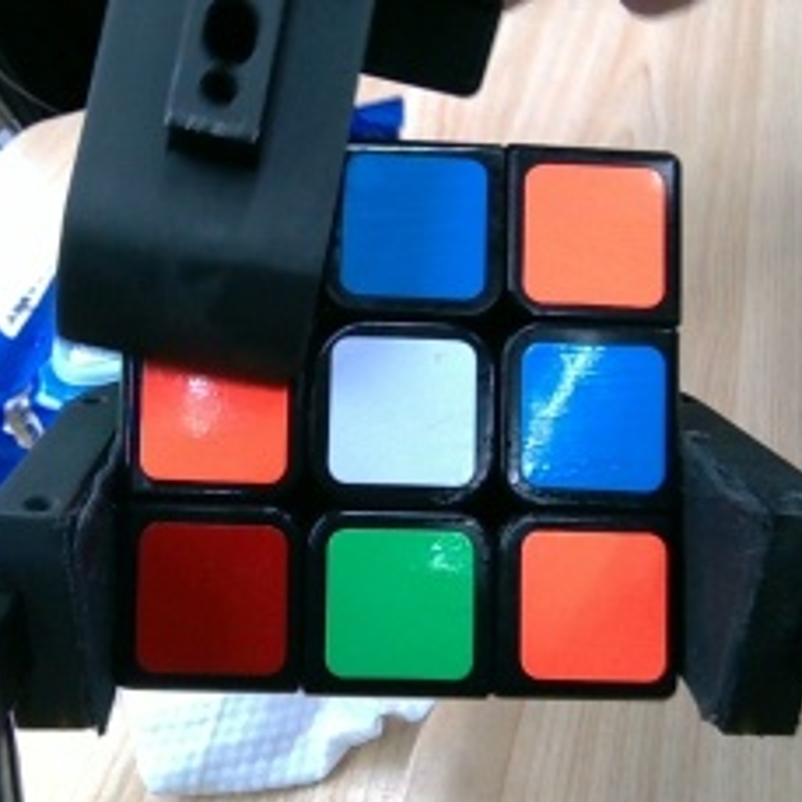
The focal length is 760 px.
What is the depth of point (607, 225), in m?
0.084
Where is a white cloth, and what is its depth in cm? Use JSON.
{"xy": [274, 744], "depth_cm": 18.0}
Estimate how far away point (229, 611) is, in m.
0.082
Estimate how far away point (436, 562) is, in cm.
8.1
